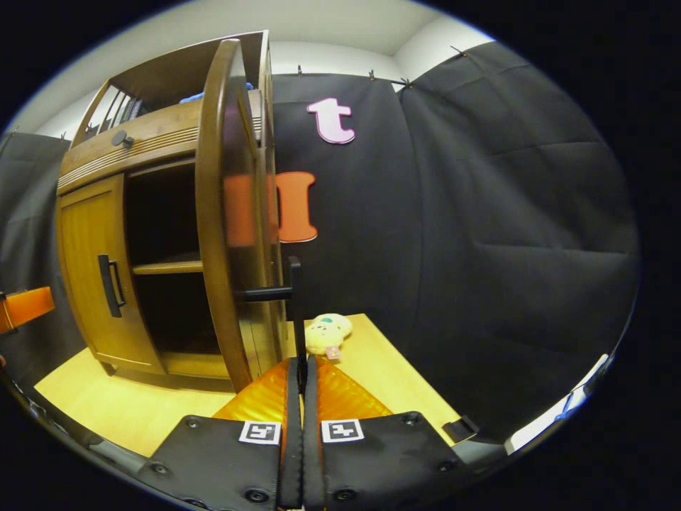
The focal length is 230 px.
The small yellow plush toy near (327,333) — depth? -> It's about 0.721 m away.
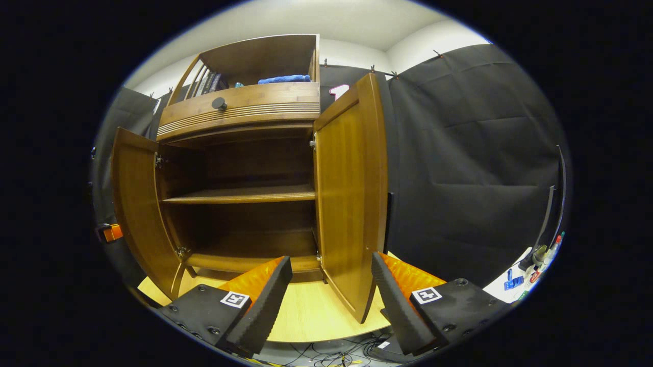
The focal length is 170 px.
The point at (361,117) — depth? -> It's about 0.199 m away.
